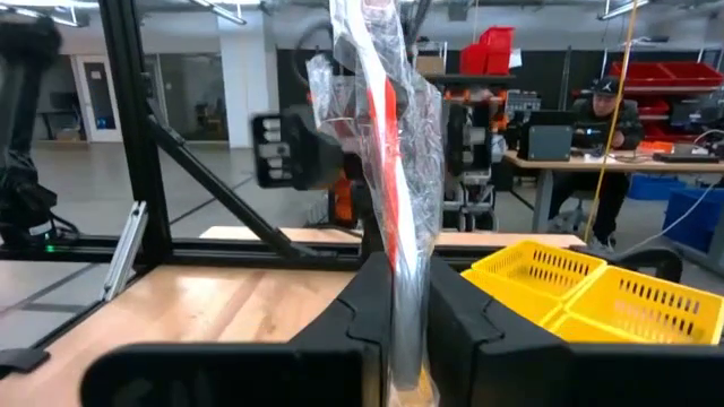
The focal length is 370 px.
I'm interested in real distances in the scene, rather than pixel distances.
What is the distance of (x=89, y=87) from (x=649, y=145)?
18.439ft

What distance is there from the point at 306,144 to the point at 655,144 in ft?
8.692

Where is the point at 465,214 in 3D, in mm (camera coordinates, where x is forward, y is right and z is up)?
(2138, 594, -57)

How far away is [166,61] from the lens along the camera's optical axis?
4432 millimetres

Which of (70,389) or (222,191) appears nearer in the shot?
(70,389)

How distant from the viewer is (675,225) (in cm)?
268.5

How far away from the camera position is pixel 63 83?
14.541 feet

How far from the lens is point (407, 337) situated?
9.1 cm

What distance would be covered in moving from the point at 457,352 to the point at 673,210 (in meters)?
3.553

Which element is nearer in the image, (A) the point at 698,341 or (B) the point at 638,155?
(A) the point at 698,341

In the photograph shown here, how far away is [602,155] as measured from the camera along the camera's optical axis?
1993mm

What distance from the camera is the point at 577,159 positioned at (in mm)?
1919

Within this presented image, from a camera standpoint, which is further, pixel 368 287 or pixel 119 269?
pixel 119 269

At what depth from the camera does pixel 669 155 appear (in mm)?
1984

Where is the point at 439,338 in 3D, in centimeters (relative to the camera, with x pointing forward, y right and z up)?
(7.5, 1.5, -2.8)

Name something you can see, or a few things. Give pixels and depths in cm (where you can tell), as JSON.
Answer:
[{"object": "yellow compartment tray", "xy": [588, 295], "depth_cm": 41.7}, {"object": "clear packet", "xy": [395, 266]}]

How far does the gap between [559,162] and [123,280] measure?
193.9 cm

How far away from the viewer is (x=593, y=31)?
3866 millimetres
